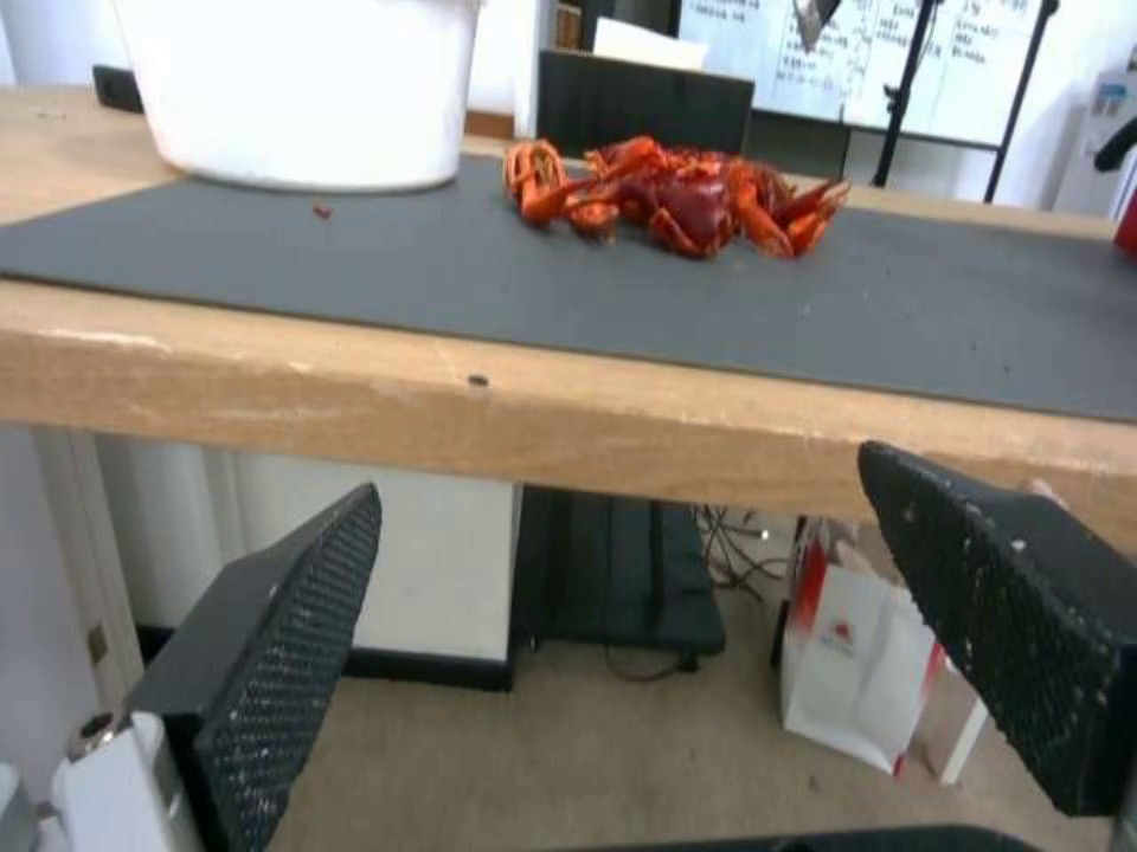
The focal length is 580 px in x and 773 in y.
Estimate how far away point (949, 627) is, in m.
0.09
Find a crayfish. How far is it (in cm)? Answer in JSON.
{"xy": [693, 197], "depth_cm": 30.3}
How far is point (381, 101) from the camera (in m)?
0.32
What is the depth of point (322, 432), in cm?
16.4
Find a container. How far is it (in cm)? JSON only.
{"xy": [333, 96], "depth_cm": 30.6}
